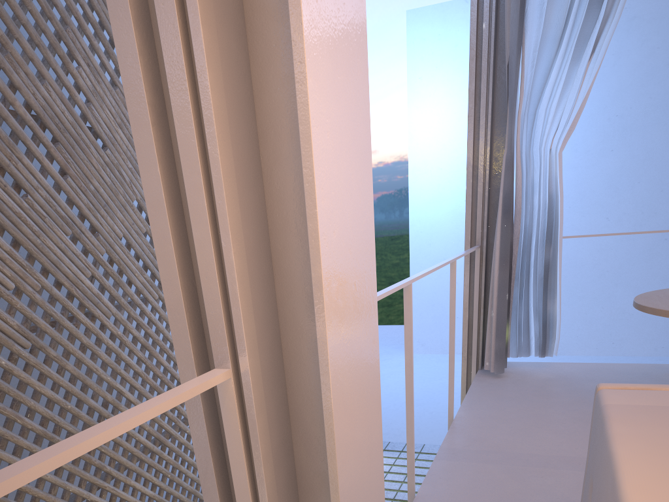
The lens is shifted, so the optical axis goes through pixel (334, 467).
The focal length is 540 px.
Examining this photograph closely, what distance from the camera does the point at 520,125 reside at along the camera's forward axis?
1886 mm

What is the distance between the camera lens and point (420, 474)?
459cm

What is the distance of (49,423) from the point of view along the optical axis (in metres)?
3.73

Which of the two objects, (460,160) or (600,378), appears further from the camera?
(460,160)

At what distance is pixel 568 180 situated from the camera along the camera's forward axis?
7023 mm

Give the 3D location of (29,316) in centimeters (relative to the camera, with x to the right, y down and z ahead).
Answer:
(-118, -59, 208)

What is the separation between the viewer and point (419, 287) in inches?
325

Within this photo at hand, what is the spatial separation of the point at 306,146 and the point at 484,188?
1871mm

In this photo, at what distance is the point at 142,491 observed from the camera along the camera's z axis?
2836 mm

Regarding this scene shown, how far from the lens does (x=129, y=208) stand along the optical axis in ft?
8.64

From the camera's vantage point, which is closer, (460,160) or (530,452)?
(530,452)

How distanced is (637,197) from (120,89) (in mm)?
6699

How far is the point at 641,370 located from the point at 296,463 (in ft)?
6.44

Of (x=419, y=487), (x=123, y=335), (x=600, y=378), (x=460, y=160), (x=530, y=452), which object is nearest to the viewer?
(x=530, y=452)

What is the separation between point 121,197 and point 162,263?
2.53 meters

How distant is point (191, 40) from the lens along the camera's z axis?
40cm

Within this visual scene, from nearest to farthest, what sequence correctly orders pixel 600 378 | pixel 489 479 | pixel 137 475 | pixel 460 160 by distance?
pixel 489 479 < pixel 600 378 < pixel 137 475 < pixel 460 160

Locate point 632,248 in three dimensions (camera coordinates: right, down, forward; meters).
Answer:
(3.93, -2.88, 7.08)

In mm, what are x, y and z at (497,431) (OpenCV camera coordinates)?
(490, -109, 1616)

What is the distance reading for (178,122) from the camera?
421mm

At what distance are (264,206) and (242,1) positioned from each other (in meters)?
0.15

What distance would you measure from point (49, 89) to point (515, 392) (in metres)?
2.17

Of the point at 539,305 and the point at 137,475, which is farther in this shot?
the point at 137,475
